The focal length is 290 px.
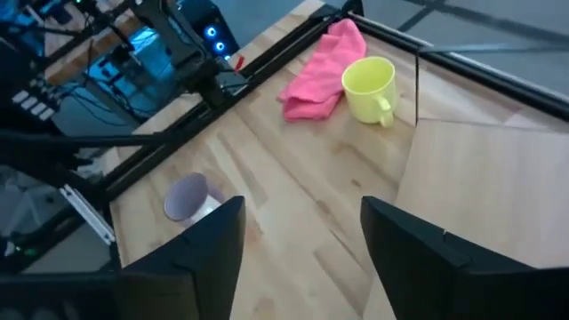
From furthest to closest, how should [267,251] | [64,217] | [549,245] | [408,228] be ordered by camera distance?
[64,217] > [267,251] > [549,245] > [408,228]

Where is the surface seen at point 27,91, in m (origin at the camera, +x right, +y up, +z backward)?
(-1.284, 0.341, -1.440)

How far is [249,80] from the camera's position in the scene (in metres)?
0.714

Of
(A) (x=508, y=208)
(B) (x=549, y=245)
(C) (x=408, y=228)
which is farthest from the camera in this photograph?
(A) (x=508, y=208)

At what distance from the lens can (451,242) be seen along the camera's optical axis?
0.072 meters

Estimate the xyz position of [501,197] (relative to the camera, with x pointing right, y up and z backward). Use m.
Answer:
(0.271, -0.048, -0.354)

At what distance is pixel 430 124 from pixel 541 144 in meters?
0.134

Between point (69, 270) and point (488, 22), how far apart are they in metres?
2.201

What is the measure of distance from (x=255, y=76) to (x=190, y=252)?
690 mm

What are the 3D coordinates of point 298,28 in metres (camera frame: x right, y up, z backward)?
(0.041, 0.342, -0.759)

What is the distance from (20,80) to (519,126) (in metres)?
1.994

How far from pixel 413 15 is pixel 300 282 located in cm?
206.9

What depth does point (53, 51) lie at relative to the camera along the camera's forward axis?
4.842ft

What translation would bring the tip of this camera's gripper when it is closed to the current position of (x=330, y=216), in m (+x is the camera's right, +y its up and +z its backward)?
(0.066, -0.074, -0.360)

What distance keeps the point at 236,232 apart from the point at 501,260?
6.7 centimetres

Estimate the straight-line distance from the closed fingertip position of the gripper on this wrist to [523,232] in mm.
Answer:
349

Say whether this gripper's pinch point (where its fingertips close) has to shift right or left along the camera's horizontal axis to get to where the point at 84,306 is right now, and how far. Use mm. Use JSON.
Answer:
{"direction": "left", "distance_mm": 35}

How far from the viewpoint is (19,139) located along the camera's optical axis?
1.686 feet

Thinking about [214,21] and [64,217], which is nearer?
[64,217]

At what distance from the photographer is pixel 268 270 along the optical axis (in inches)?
18.05

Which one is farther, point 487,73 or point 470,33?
point 470,33

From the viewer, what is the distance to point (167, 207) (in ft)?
1.543

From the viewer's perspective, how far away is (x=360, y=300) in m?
0.387

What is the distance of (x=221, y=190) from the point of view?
583 mm

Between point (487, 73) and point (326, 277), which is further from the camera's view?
point (487, 73)

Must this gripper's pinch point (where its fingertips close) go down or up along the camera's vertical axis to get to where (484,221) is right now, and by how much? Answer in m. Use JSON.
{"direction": "down", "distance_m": 0.058}

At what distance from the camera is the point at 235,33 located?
8.143ft
